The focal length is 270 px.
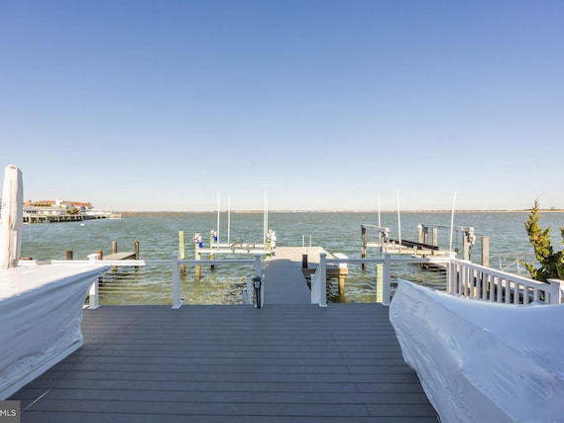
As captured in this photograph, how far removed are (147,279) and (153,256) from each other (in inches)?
248

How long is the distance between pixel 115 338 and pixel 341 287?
9.46m

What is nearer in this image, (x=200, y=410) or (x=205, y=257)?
(x=200, y=410)

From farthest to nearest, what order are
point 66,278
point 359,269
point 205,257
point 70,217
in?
point 70,217 → point 205,257 → point 359,269 → point 66,278

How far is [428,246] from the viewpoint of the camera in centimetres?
1526

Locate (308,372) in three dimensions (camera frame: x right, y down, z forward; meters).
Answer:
(0.28, 1.75, 2.93)

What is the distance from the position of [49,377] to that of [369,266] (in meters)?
17.1

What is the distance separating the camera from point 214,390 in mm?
2589

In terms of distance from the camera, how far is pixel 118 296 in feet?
37.3

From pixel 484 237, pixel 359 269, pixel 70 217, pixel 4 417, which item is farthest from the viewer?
pixel 70 217

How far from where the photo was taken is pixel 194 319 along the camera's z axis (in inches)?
176

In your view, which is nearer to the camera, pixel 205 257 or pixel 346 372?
pixel 346 372

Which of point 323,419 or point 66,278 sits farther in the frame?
point 66,278

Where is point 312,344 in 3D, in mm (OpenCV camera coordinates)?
(400, 1779, 3630)

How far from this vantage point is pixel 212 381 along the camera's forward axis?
2.73 metres

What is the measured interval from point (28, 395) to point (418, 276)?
52.9 feet

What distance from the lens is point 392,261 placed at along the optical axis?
5.26m

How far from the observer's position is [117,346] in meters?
3.49

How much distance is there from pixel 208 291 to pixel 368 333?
983cm

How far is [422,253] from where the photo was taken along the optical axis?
14.4m

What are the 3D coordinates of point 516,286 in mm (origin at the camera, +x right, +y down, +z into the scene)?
(3164, 1025, 3825)

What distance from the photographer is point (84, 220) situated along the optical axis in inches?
2998

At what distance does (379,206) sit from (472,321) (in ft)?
76.4
